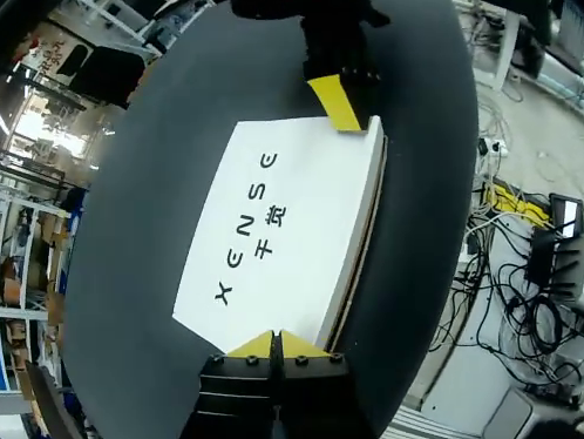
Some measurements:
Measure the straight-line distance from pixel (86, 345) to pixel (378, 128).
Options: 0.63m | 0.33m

0.63m

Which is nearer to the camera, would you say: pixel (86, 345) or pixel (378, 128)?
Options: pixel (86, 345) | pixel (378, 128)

pixel (378, 128)

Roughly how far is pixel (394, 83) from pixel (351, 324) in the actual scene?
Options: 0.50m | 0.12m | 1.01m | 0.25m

0.25m

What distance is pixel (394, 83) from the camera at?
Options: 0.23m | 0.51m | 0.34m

0.23m

